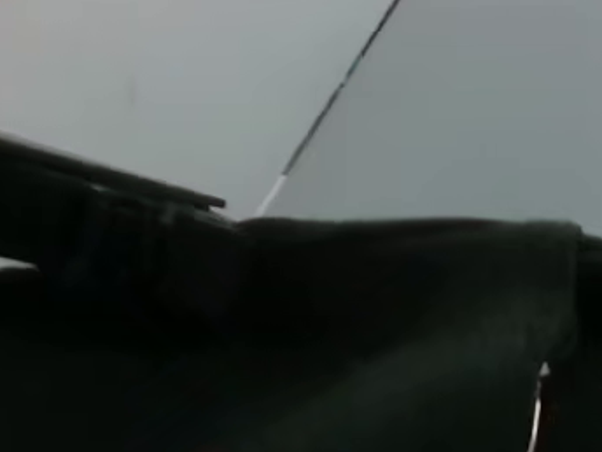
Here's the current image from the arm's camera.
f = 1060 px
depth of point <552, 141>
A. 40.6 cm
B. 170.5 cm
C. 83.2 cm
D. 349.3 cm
C
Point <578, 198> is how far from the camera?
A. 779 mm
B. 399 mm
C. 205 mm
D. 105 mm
A
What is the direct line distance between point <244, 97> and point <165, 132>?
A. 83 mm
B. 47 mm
A
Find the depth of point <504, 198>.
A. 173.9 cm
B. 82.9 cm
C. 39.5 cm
B
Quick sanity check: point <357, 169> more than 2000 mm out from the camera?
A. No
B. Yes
A
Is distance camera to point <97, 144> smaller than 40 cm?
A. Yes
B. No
B
